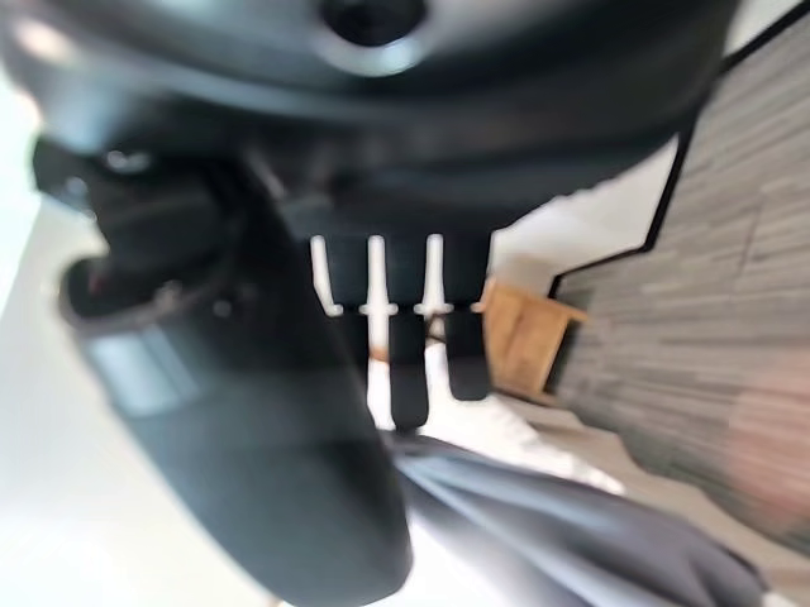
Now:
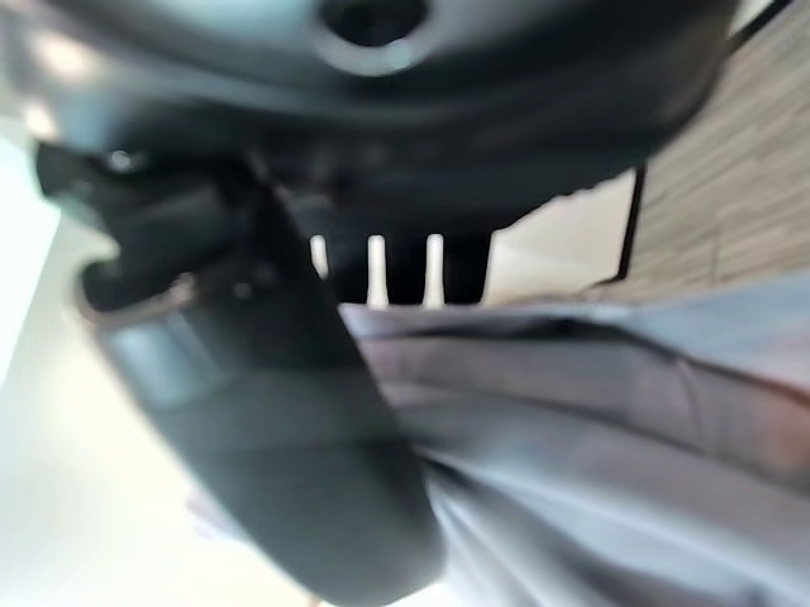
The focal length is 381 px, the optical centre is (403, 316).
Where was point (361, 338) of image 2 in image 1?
hidden
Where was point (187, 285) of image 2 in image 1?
moved
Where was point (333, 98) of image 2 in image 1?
on the gripper
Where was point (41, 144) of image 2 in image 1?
on the gripper
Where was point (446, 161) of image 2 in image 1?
on the gripper
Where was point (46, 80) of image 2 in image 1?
on the gripper
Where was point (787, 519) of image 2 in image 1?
out of view
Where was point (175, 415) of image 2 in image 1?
on the gripper
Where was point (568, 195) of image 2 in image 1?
on the gripper
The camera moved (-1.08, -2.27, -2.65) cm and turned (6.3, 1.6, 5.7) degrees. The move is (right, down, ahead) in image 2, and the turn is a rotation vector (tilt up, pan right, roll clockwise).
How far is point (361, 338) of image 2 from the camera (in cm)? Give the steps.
Match in image 1: hidden, so can't triangulate
Depth ≈ 12.3 cm
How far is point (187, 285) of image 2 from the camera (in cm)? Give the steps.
Match in image 1: it moved, so can't triangulate
Depth ≈ 5.2 cm
